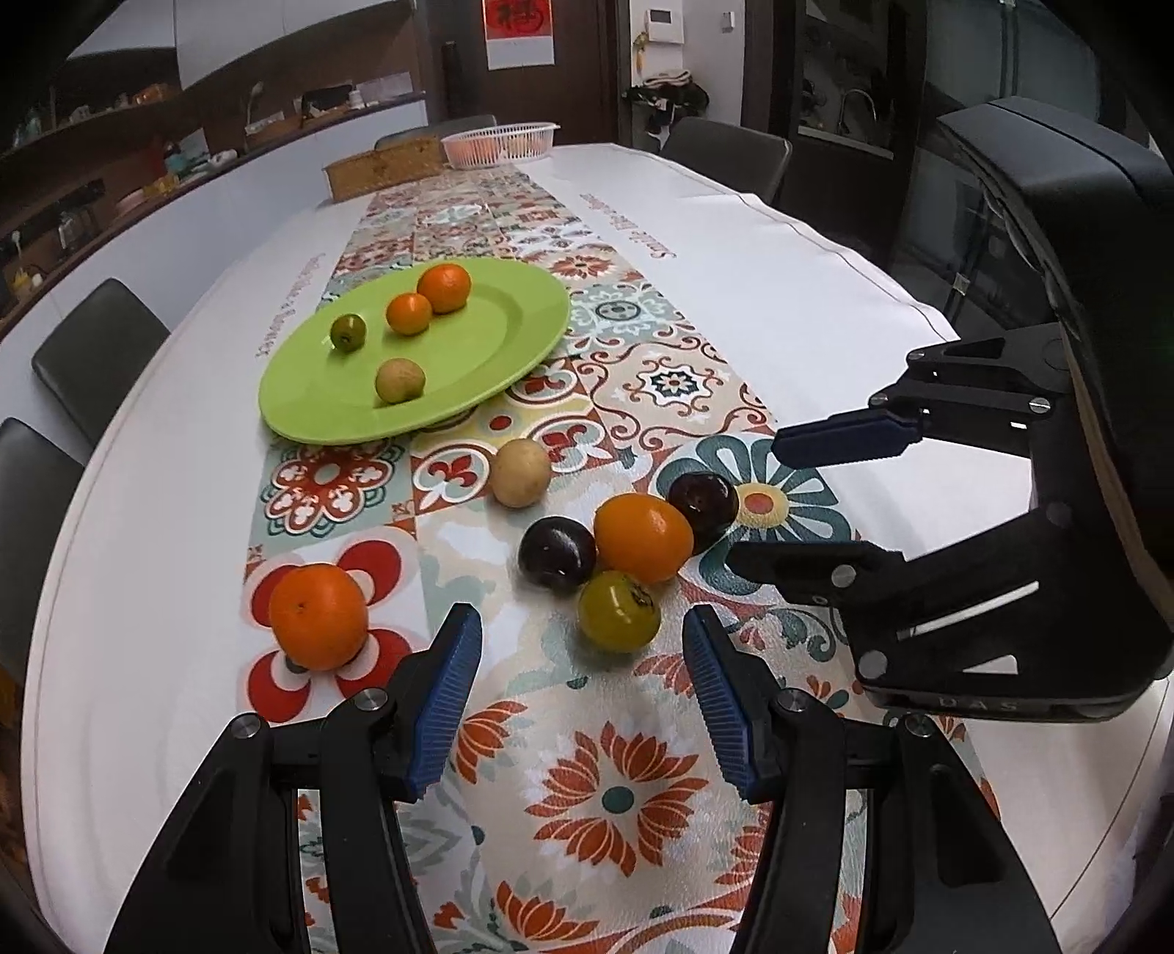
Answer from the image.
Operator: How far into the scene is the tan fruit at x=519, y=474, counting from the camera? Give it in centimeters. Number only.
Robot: 18.2
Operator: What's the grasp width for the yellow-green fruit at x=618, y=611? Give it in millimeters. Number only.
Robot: 29
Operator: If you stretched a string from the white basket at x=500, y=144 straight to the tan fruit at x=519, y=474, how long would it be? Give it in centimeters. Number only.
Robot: 88.7
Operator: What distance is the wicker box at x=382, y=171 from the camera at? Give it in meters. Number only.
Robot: 0.709
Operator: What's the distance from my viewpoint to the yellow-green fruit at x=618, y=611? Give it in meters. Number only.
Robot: 0.141
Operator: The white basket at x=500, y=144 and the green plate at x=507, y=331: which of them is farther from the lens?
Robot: white basket
